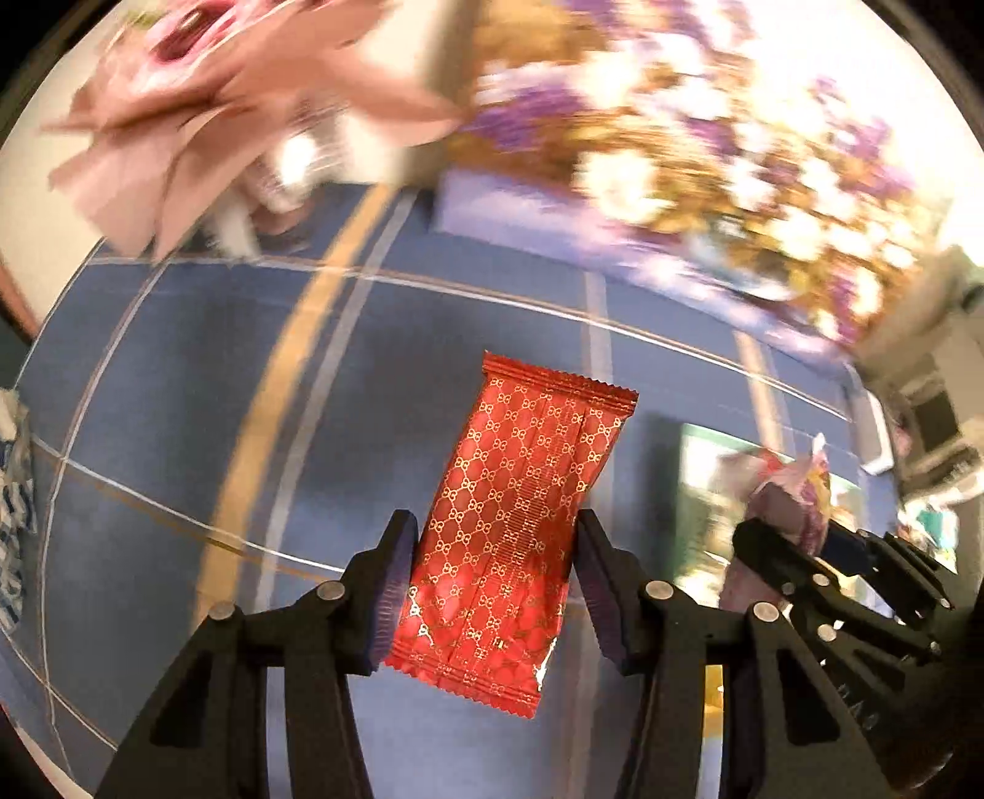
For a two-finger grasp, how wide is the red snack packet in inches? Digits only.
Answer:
1.8
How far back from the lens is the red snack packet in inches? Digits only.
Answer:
4.5
